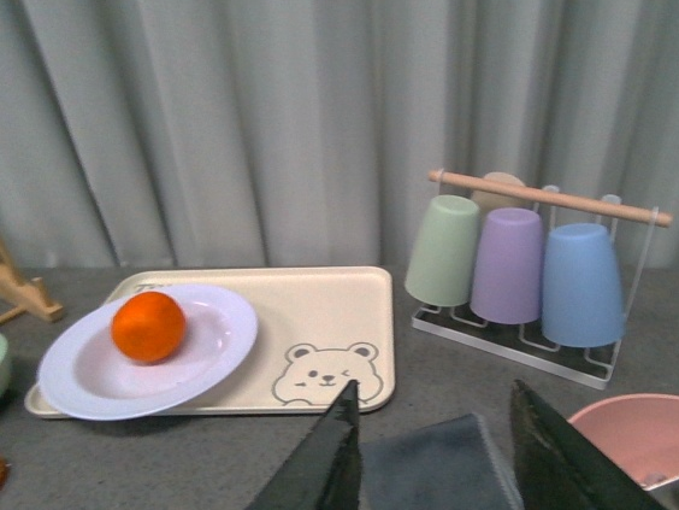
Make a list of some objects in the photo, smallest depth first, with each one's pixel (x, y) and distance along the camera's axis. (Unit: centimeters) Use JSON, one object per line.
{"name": "blue cup", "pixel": [583, 299], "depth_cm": 45.8}
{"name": "purple cup", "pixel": [507, 279], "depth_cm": 48.7}
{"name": "green cup", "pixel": [5, 356], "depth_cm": 49.1}
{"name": "white plate", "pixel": [83, 375], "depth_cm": 50.9}
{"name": "orange fruit", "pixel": [149, 327], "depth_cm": 51.4}
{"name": "green cup", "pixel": [440, 273], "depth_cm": 52.2}
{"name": "beige cup", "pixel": [488, 201], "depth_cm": 53.8}
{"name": "cup drying rack", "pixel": [524, 344], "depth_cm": 55.5}
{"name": "beige bear tray", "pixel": [320, 328], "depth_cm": 60.4}
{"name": "wooden stand", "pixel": [33, 297], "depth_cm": 62.7}

